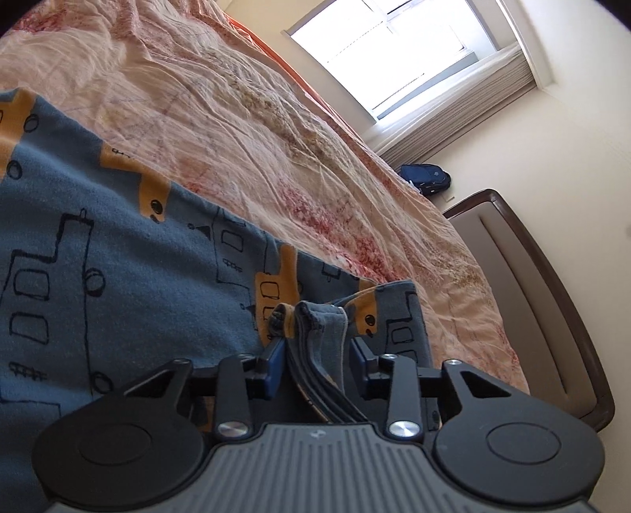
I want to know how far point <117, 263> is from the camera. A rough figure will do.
10 centimeters
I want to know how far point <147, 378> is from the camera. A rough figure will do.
8 centimeters
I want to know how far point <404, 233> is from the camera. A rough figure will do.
54 centimeters
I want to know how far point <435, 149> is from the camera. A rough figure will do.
266 centimeters
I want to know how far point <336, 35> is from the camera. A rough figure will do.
228 centimeters
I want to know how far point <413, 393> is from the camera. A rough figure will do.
8 centimeters
